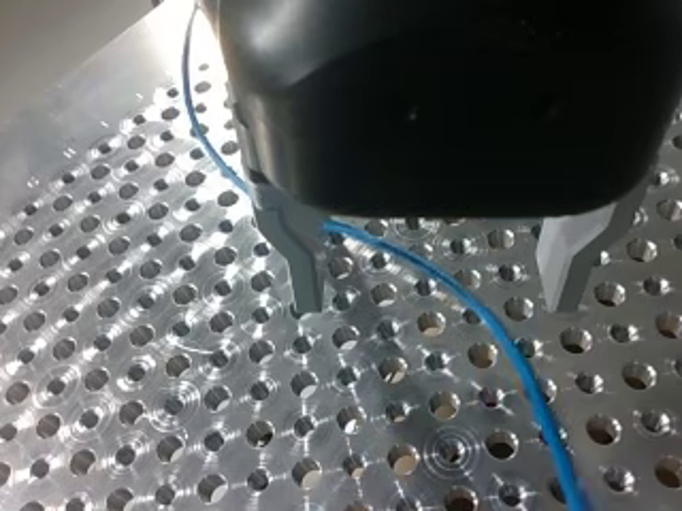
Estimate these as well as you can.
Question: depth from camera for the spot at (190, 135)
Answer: 288mm.

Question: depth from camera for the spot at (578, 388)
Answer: 184mm.

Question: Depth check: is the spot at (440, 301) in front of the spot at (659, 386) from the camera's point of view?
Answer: No.

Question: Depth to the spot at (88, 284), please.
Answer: 250mm.

